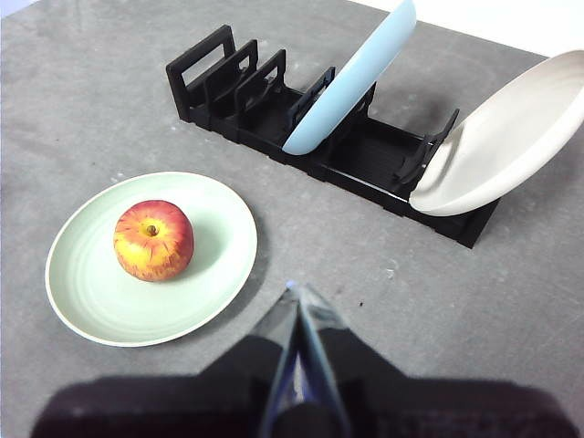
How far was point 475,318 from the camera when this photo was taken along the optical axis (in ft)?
1.258

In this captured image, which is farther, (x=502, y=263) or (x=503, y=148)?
(x=502, y=263)

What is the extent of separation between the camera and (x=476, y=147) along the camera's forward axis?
17.56 inches

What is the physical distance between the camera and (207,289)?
0.398m

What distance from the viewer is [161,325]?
37.3cm

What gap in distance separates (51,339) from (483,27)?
28.45 inches

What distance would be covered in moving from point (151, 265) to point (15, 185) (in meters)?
0.248

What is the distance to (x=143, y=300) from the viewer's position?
1.278 ft

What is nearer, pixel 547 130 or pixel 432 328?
pixel 547 130

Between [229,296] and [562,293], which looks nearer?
[229,296]

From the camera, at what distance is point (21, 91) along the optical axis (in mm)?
585

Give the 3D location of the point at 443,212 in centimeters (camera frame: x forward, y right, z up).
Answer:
(37.1, 13.0, 0.5)

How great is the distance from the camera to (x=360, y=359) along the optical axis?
0.282ft

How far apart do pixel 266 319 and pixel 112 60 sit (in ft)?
2.143

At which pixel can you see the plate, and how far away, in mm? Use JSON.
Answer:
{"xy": [91, 291], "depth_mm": 393}

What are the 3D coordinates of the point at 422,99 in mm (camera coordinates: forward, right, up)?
(579, 173, 167)

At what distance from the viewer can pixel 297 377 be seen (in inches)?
13.33

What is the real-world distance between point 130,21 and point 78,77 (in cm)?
16.4
